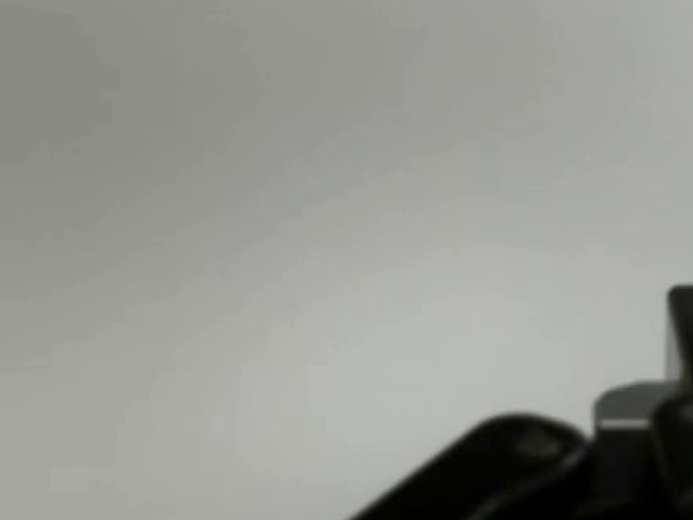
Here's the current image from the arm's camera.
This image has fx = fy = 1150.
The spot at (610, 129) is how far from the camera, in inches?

Looks like 15 in.

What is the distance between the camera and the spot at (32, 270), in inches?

It's about 14 in away.

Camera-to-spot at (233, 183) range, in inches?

Somewhere near 15 in.

